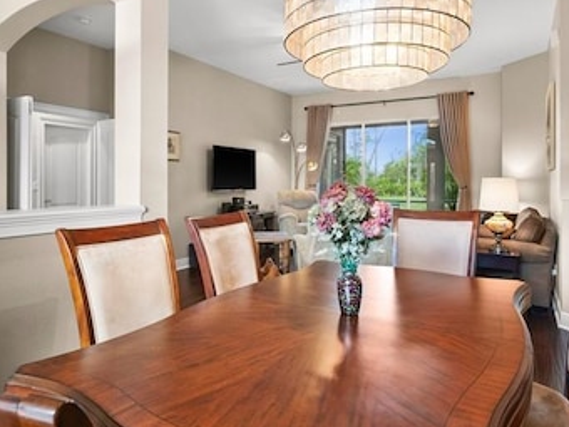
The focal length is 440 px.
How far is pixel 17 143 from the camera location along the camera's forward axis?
4.09m

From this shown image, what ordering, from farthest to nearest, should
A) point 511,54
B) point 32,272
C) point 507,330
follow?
point 511,54 → point 32,272 → point 507,330

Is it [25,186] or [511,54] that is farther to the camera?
[511,54]

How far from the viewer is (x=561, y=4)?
384 cm

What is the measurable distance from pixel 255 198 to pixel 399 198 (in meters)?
2.52

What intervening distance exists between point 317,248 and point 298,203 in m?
2.30

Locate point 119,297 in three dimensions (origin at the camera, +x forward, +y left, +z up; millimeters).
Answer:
(1628, 609, -302)

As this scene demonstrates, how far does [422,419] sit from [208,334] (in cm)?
68

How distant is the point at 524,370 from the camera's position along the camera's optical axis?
3.79ft

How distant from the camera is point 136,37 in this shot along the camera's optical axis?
256 centimetres

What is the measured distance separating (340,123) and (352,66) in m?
6.30

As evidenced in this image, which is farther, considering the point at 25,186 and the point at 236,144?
the point at 236,144

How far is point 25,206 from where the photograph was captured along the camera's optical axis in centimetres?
400

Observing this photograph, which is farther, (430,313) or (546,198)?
(546,198)

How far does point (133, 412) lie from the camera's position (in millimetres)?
909

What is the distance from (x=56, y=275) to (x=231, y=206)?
4.50 meters

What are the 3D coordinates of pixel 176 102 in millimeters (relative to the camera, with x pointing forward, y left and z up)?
(5881, 1484, 1515)

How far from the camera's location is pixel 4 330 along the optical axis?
2.02 meters

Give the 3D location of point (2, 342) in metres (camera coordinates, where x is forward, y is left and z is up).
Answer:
(2.02, 1.29, -0.58)

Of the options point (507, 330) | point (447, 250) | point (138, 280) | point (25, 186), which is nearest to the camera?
point (507, 330)

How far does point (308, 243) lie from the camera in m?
4.29

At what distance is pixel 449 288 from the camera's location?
193cm

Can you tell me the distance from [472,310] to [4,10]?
3.74 m
